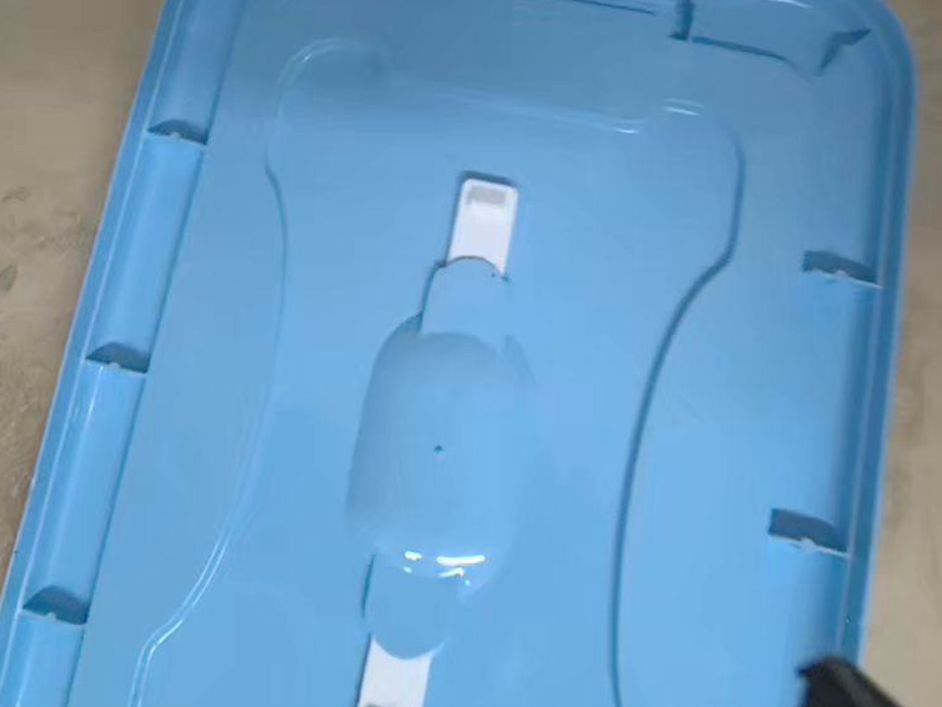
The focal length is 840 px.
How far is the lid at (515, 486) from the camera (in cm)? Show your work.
Actual size ≈ 25.4 cm
Edge pixels: (50, 423), (871, 535)
Apparent size = sqrt((871 - 50)^2 + (535 - 423)^2) = 829 px
Distance = focal length * actual size / apparent size = 840 * 25.4 / 829 = 25.7 cm
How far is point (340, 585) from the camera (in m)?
0.262
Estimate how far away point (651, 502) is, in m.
0.255
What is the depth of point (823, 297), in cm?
26.0
